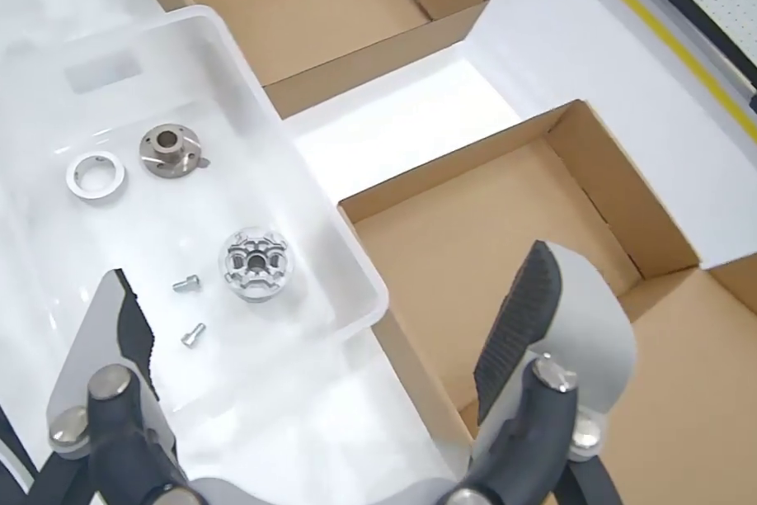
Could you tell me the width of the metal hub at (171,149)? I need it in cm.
around 5.5 centimetres
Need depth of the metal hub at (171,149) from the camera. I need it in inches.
around 14.2 inches
